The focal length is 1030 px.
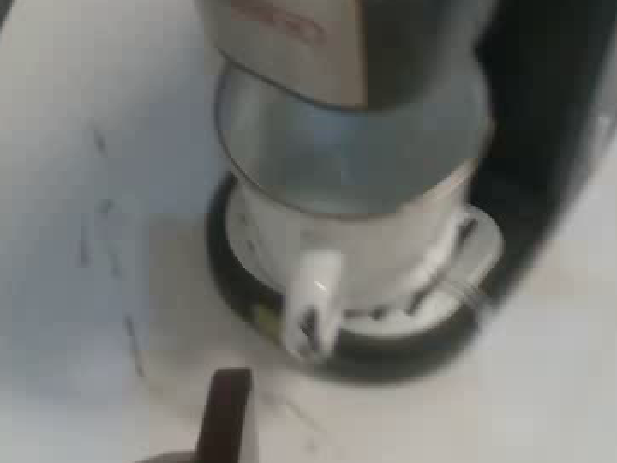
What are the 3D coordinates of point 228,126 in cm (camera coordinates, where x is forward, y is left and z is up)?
(31.1, 2.4, 3.2)

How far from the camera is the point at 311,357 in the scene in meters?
0.332

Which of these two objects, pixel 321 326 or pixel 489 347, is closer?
pixel 321 326

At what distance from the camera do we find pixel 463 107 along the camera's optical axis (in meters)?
0.308

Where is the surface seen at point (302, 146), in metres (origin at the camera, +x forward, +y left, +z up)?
(0.304, 0.002, 0.025)

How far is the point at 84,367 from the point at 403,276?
12.5cm

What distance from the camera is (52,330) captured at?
0.392 meters

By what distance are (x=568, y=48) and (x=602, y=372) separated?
12.8 cm

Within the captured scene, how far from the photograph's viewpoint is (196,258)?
1.327 ft

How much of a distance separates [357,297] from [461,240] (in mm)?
49

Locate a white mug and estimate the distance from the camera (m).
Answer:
[338, 239], 0.314 m

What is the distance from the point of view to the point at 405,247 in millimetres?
330

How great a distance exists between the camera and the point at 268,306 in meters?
0.368

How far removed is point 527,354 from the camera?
15.09 inches

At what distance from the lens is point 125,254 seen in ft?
1.333

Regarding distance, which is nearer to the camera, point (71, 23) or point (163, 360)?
point (163, 360)

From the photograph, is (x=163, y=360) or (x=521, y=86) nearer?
(x=521, y=86)
